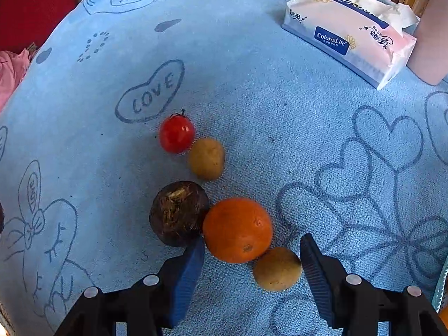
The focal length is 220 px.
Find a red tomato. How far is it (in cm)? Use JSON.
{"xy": [177, 133], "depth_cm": 13.5}
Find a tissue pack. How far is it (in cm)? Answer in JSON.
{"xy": [349, 35], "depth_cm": 14.0}
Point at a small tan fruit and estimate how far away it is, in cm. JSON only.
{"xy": [277, 269], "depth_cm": 10.9}
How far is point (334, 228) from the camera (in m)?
0.13
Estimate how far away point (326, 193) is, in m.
0.14
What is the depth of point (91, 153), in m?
0.15
